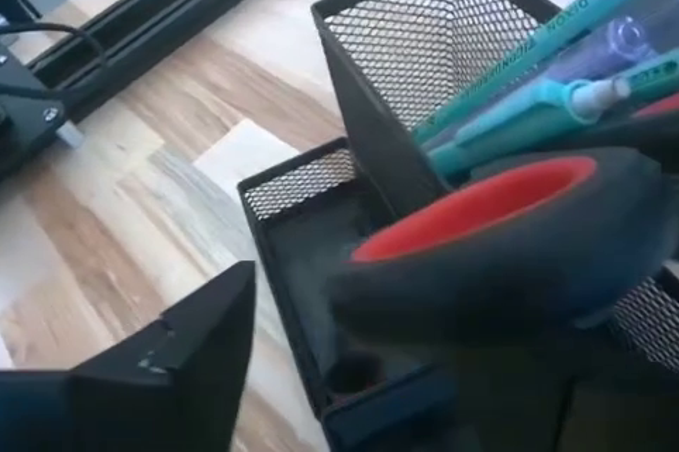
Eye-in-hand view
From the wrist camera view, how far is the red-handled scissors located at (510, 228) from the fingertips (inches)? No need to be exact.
about 2 inches
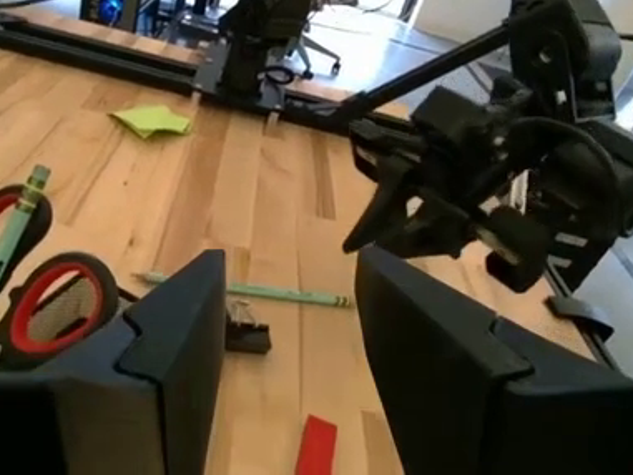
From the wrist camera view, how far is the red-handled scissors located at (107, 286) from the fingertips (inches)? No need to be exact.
about 5 inches
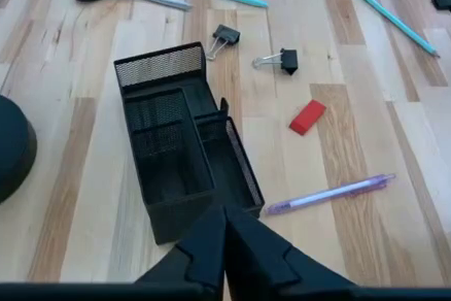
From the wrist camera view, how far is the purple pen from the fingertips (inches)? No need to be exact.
about 10 inches
